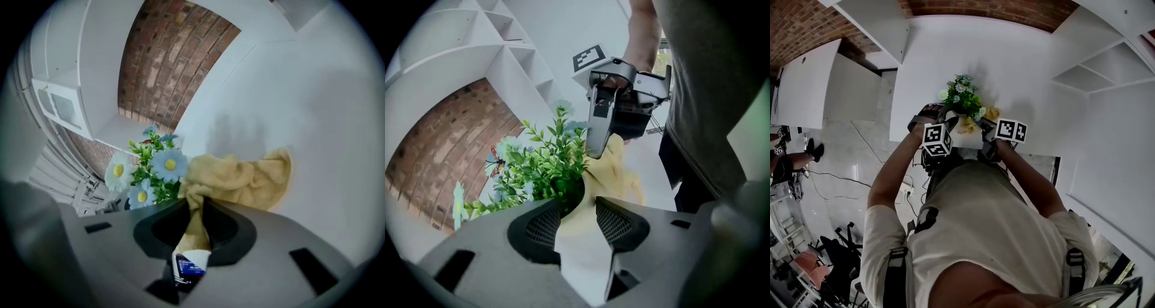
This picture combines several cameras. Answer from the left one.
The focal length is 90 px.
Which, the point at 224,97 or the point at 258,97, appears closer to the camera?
the point at 258,97

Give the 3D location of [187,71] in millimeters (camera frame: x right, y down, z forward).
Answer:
(-44, -421, 373)

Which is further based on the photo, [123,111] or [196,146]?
[123,111]

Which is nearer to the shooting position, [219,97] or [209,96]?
[219,97]

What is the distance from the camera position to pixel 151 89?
44.6 cm

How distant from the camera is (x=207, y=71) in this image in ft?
1.207

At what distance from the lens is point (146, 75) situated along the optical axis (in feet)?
1.237

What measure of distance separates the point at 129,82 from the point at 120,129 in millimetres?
294

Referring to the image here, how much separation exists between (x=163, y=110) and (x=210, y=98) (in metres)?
0.326

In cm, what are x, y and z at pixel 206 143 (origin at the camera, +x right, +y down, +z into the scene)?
(3.7, -3.2, 31.5)

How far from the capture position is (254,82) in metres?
0.184

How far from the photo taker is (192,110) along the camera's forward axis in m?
0.477

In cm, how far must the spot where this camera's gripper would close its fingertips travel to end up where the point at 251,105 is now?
23.1

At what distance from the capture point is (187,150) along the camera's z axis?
18.98 inches

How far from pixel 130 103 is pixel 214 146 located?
25.47 inches

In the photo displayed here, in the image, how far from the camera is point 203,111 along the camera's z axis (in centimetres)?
45.6

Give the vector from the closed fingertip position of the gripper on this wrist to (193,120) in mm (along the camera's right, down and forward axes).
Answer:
(-1, -248, 418)

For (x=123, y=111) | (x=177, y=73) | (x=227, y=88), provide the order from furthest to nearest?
(x=123, y=111) > (x=177, y=73) > (x=227, y=88)

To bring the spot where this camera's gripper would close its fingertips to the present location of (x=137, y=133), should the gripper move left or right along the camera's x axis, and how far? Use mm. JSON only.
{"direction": "left", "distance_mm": 353}

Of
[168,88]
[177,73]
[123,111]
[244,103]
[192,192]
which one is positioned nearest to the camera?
[192,192]

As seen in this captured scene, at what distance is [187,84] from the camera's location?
0.429 m

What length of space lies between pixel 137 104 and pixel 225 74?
1.850ft

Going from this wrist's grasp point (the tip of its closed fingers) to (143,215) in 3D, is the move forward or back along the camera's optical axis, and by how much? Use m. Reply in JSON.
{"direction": "back", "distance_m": 0.050}

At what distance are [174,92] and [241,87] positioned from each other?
0.383m

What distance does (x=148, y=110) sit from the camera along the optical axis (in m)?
0.555

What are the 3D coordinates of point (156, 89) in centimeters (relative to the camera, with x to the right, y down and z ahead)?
(-22.7, -37.6, 44.6)

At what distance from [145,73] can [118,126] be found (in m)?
0.348
